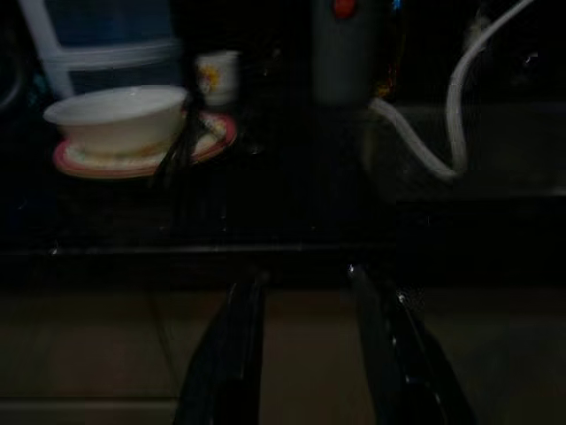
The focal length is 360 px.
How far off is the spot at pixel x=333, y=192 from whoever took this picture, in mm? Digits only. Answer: 353
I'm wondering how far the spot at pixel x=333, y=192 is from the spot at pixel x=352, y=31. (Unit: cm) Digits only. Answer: 37
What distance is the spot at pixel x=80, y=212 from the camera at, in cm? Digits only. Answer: 33
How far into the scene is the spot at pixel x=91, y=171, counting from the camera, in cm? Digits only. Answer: 36
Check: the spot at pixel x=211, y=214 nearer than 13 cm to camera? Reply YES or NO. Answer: NO.
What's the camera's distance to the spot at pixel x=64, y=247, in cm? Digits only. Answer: 28
